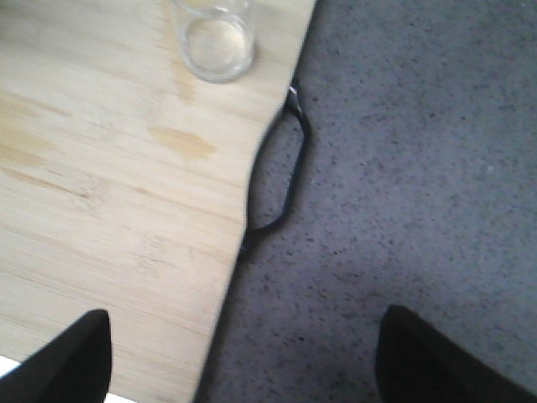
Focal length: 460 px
Robot, how far are your fingertips from the wooden board at x=99, y=162?

That's about 166 mm.

